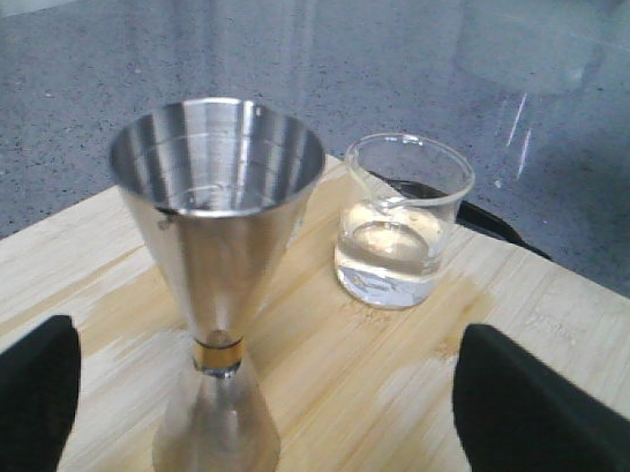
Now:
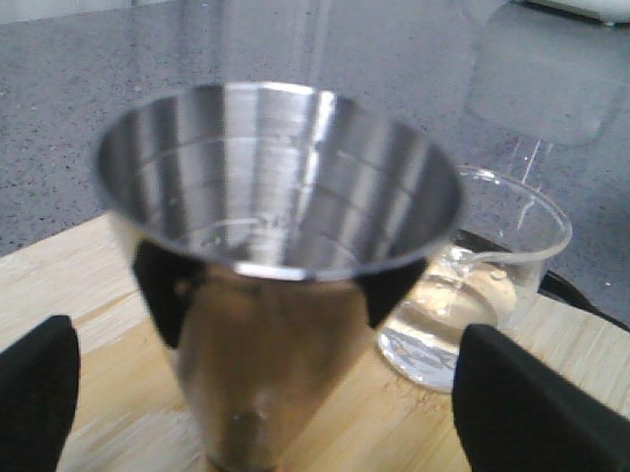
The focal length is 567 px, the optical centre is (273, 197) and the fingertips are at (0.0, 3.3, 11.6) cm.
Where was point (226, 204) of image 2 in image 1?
[193, 177]
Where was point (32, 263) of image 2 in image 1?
[61, 226]
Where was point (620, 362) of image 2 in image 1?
[535, 283]
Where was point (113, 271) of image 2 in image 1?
[126, 230]
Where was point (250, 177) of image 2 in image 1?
[207, 158]
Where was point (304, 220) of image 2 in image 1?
[244, 184]
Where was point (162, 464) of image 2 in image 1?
[171, 365]
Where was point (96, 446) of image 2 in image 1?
[122, 355]
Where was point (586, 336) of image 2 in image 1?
[510, 264]
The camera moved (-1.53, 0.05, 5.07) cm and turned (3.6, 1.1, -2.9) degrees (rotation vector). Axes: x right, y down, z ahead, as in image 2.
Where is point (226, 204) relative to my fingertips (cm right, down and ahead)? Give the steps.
In image 1: (193, 177)
Lens distortion: small
With the camera's turn undone = (193, 177) rotated by (-3.6, -1.1, 2.9) degrees = (182, 208)
Shift in x = 182 - 226 = -44 px
Pixels from centre = 182 - 273 = -91 px
Depth = (focal length * move right - pixels from centre * move ahead) / shift = (567 * (-1.53) - (-91) * 5.07) / (-44) = (-867.51 - (-461.37)) / (-44) = -406.14 / (-44) = 9.2 cm
Right of the camera = (x - centre x) * depth / focal length = (226 - 273) * 9.2 / 567 = -0.8 cm
Down from the camera = (y - centre y) * depth / focal length = (204 - 197) * 9.2 / 567 = 0.1 cm
Offset = (right, down, depth) - fingertips = (-0.8, 0.1, 9.2) - (0.0, 3.3, 11.6) = (-0.8, -3.2, -2.4) cm
Would the fingertips close on that exact spot? no
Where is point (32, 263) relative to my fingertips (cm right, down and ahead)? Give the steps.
In image 1: (61, 226)
Lens distortion: small
With the camera's turn undone = (61, 226) rotated by (-3.6, -1.1, 2.9) degrees = (45, 251)
Shift in x = 45 - 32 = 13 px
Pixels from centre = 45 - 273 = -228 px
Depth = (focal length * move right - pixels from centre * move ahead) / shift = (567 * (-1.53) - (-228) * 5.07) / 13 = (-867.51 - (-1155.96)) / 13 = 288.45 / 13 = 22.2 cm
Right of the camera ~ -9.3 cm
Down from the camera ~ 2.6 cm
Offset = (right, down, depth) - fingertips = (-9.3, 2.6, 22.2) - (0.0, 3.3, 11.6) = (-9.3, -0.7, 10.6) cm
Would the fingertips close on that exact spot? no
